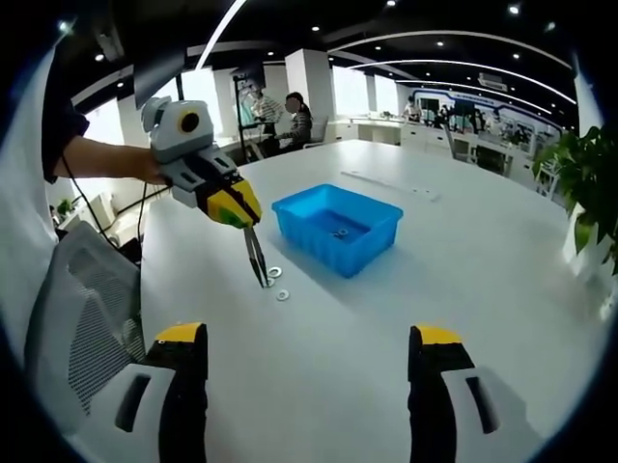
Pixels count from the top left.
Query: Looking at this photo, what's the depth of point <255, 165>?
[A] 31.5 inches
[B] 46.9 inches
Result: A
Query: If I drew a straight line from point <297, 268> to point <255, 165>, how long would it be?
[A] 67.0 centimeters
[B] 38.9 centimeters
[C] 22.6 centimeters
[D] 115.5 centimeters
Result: A
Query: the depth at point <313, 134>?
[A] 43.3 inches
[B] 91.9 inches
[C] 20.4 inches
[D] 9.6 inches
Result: B
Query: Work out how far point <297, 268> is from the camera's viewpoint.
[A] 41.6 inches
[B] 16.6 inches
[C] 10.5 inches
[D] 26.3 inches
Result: C
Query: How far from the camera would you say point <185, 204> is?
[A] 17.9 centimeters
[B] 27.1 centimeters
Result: A
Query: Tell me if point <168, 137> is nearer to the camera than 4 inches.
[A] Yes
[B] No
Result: B
